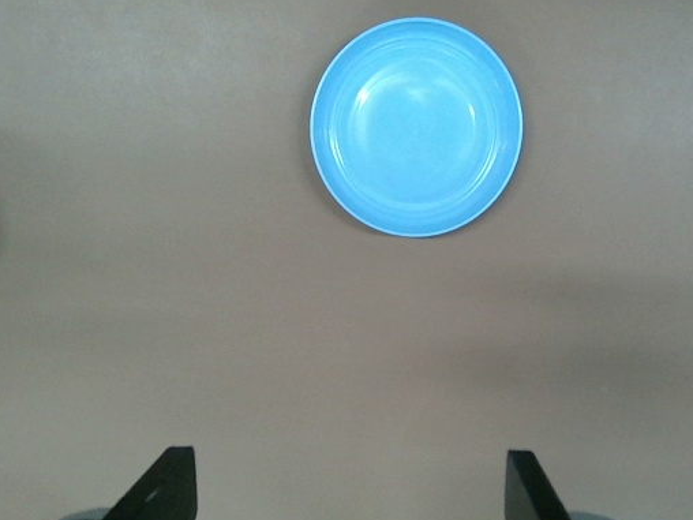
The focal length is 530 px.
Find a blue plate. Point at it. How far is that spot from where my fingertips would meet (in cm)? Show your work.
Where the fingertips would meet: pixel (356, 462), depth ≈ 16.4 cm
Blue plate: pixel (416, 109), depth ≈ 50.6 cm
Forward = object depth − fingertip depth = 50.6 − 16.4 = 34.2 cm
Right of the fingertips ≈ 3.6 cm
Down from the fingertips ≈ -21.3 cm
Distance = √(forward² + right² + down²) = √(34.2² + 3.6² + (-21.3)²) = 40.5 cm
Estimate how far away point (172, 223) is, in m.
0.534
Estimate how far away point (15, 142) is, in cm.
51.5
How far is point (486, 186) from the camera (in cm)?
51.4
